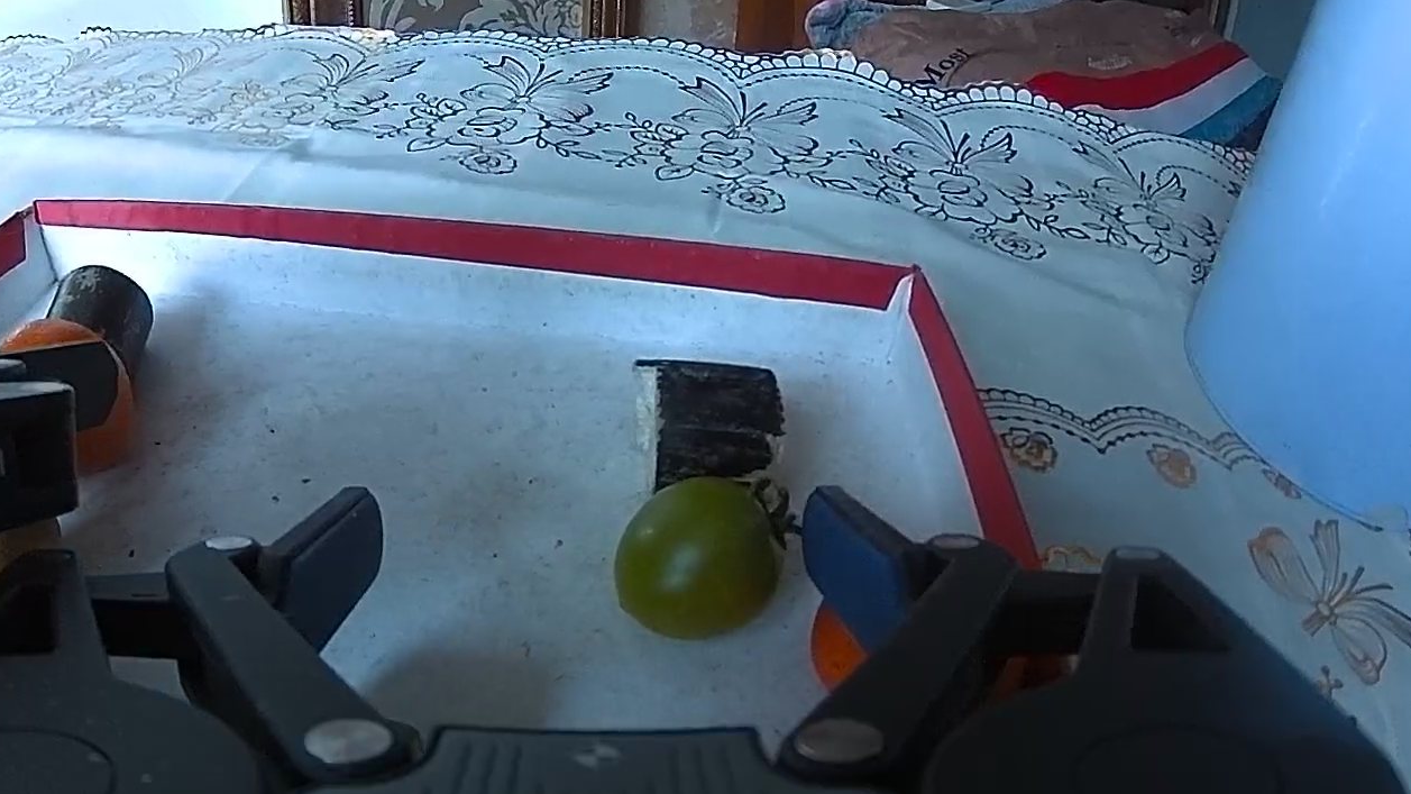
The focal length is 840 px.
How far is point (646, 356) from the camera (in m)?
0.25
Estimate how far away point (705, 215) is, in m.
0.34
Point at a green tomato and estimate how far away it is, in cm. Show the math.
Location: (696, 571)
Opposite edges: (616, 558), (779, 558)
Span in the image = 779 - 616 = 163 px
Physical span ≈ 3.3 cm
Depth = focal length · physical span / span in the image = 840 · 3.3 / 163 = 17.0 cm
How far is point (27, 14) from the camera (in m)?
0.69
